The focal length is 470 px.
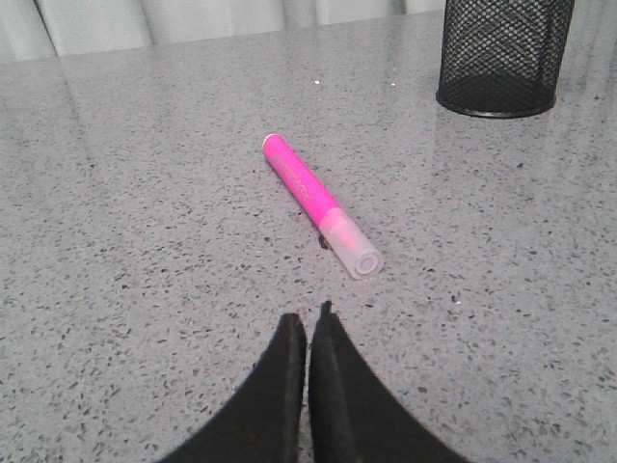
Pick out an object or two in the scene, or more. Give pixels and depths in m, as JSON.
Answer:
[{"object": "magenta pen", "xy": [316, 205], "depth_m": 0.232}]

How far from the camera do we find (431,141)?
303mm

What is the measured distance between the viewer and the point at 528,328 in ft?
0.572

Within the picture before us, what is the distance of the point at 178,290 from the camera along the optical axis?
0.206 metres

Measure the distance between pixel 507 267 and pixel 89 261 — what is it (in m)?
0.190

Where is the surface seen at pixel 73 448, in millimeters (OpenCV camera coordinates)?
(-74, 74, 150)

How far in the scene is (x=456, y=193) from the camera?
252 millimetres

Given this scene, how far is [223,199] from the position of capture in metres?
0.267

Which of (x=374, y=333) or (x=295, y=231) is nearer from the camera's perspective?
(x=374, y=333)

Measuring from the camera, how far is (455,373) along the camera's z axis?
16.1 cm

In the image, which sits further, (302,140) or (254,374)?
(302,140)

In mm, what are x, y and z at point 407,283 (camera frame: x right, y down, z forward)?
(41, 30, 199)

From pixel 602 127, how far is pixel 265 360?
11.52 inches

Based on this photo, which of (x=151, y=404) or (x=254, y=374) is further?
(x=151, y=404)

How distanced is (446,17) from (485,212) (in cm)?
15.5

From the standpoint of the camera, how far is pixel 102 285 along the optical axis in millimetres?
213

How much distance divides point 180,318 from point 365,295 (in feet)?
0.247

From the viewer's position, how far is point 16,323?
7.78 inches
